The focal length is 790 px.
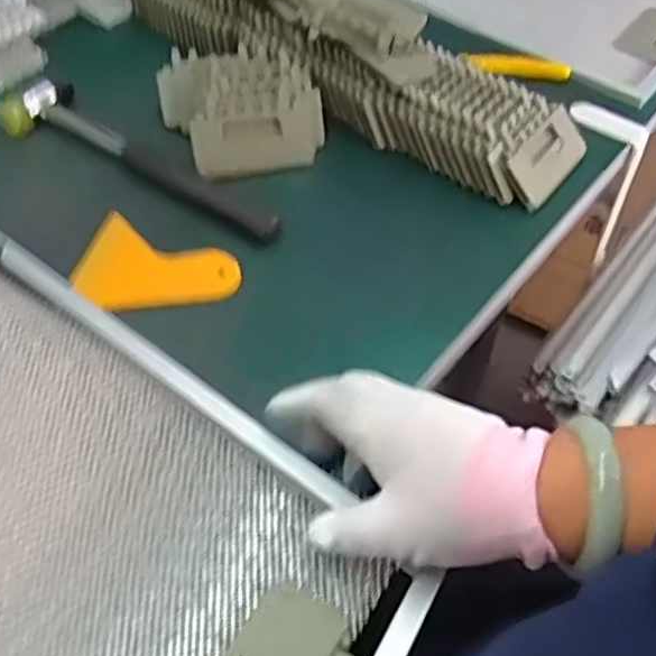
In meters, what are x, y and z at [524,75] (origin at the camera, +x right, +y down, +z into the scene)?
(0.166, -0.213, 0.657)

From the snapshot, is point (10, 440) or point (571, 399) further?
point (571, 399)

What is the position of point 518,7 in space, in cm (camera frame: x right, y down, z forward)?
(22.2, -37.3, 90.1)

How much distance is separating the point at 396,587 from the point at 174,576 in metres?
0.109

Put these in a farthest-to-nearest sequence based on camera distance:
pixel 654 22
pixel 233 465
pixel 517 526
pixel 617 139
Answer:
pixel 654 22
pixel 617 139
pixel 233 465
pixel 517 526

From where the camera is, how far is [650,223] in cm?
75.4

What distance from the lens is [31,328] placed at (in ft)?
1.565

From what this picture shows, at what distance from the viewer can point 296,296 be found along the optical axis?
1.762 ft

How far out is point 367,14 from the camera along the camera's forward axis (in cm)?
57.5

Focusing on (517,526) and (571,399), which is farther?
(571,399)

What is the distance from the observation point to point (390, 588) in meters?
0.378

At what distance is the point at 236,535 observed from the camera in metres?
0.405

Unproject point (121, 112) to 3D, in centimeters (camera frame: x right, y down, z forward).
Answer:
(-18.6, -19.4, 70.4)

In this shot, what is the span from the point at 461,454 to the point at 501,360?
1063mm

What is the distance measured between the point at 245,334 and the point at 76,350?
112 millimetres

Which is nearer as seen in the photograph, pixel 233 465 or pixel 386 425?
pixel 386 425

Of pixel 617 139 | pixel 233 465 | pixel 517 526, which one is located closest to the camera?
pixel 517 526

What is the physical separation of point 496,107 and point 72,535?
39.4cm

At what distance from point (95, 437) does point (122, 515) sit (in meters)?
0.049

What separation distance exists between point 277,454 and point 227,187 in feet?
0.686

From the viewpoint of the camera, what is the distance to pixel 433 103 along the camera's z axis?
55.1cm

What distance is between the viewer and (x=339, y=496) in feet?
1.293

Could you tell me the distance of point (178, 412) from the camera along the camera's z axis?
1.458ft
